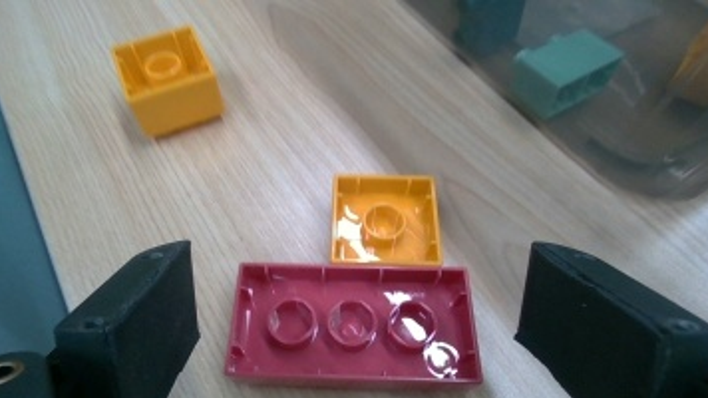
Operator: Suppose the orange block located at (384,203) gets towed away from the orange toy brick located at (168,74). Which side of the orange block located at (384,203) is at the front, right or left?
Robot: Right.
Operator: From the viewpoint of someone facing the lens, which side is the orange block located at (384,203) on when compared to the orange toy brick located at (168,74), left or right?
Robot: Left.
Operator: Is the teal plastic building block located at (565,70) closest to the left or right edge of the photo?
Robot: Right.
